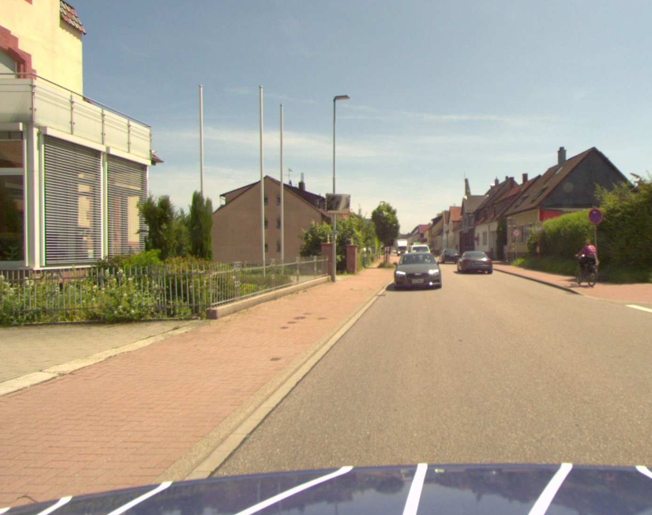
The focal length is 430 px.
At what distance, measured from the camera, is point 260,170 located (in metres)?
15.2

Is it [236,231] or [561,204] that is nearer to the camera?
[561,204]

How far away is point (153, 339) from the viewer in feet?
28.0

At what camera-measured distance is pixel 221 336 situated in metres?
8.67

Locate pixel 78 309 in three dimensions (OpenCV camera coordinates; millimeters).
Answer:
(-4635, 1010, 9757)

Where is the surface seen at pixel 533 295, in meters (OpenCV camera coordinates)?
(7.06, 1.31, 13.27)

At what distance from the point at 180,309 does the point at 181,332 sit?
151cm

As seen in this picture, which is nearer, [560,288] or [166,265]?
[166,265]

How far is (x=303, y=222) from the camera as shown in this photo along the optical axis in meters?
52.6

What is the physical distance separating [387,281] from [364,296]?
6.28 m

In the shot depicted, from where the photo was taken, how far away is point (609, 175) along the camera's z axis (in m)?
30.4

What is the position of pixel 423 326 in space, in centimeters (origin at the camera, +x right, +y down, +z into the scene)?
(211, 146, 877)

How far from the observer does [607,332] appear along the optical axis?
276 inches

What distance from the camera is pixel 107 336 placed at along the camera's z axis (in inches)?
370

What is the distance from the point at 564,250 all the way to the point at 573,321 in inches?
605

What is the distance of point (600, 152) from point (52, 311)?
35313 mm

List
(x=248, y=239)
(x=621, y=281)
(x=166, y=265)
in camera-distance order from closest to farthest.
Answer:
(x=166, y=265) < (x=621, y=281) < (x=248, y=239)

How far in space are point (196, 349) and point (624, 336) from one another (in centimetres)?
735

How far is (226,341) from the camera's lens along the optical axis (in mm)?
8263

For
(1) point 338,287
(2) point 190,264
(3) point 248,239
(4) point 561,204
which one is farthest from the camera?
(3) point 248,239

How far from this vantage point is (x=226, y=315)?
9.99 meters

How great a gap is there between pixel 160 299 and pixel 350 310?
14.1 feet

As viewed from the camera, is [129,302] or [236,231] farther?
[236,231]
